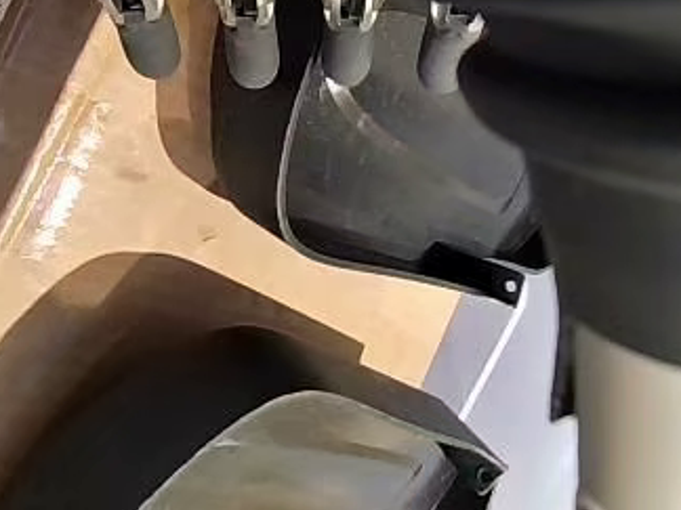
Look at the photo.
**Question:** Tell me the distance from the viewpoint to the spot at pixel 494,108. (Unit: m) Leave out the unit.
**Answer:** 0.063

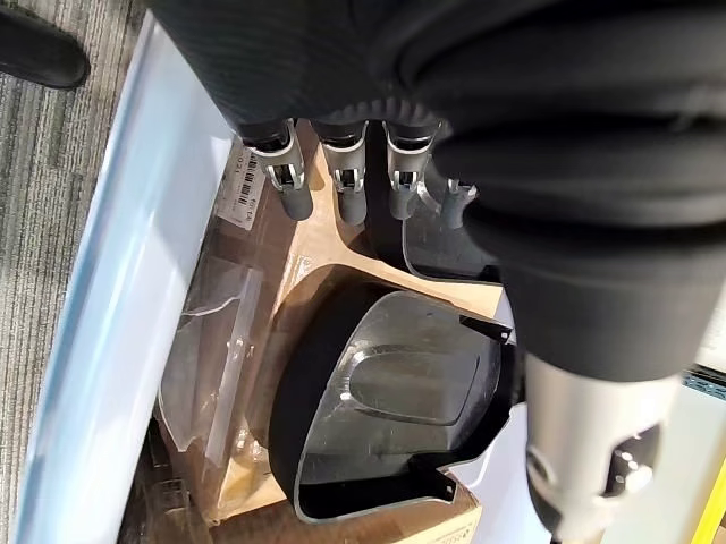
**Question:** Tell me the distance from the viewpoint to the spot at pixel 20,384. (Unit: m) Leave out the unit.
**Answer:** 0.643

